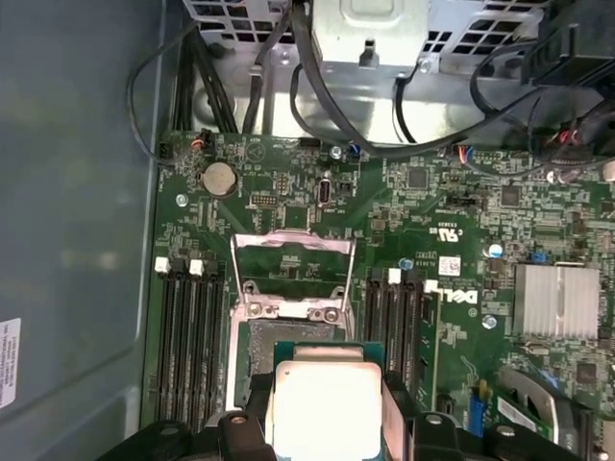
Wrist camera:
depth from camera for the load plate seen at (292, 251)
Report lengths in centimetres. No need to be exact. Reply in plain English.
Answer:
It's about 24 cm away.
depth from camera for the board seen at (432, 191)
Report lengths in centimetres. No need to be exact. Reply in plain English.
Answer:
It's about 24 cm away.
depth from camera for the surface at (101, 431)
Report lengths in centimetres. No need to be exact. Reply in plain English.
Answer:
It's about 20 cm away.
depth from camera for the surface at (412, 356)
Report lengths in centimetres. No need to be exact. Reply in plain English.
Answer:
It's about 23 cm away.
